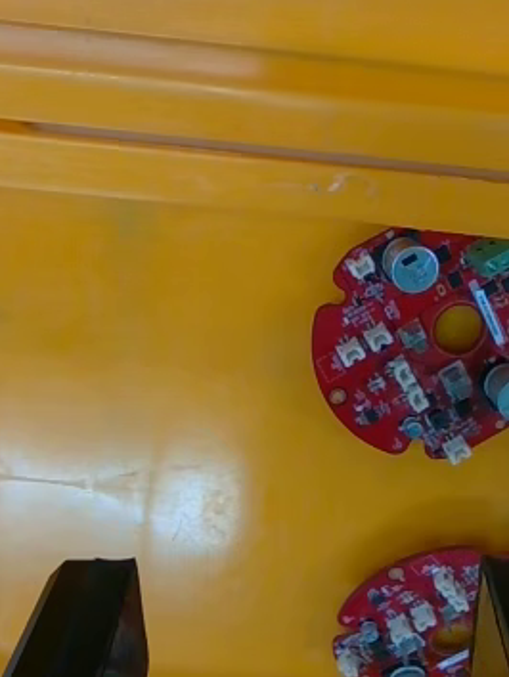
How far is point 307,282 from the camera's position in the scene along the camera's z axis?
10.72 inches

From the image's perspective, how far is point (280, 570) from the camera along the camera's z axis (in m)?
0.329

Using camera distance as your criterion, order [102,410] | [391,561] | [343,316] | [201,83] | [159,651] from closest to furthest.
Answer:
[201,83], [343,316], [102,410], [391,561], [159,651]

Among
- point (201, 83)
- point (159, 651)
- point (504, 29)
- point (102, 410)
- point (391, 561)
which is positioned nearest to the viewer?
point (201, 83)

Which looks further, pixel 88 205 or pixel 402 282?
pixel 88 205

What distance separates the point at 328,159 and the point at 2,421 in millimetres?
180

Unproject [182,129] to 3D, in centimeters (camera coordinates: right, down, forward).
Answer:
(-1.8, -5.4, 18.9)

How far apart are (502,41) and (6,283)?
0.638ft

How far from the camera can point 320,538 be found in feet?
1.052

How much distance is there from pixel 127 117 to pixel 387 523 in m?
0.201

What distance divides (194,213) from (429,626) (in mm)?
193

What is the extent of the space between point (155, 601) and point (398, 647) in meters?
0.103

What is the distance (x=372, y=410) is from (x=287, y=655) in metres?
0.135

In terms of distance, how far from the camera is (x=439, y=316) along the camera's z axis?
26.8 cm

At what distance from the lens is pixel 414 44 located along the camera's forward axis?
0.234 m

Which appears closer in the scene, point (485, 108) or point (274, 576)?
point (485, 108)

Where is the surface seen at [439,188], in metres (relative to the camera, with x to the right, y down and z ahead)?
(0.048, -0.039, 0.191)

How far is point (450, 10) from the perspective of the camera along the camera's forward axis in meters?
0.229

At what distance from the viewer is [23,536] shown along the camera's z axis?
12.98 inches

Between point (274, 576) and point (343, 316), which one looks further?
point (274, 576)

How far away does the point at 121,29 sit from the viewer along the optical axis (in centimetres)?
23.9

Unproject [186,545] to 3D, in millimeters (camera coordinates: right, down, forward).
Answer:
(-27, 84, 326)

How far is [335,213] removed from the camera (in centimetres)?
19.6
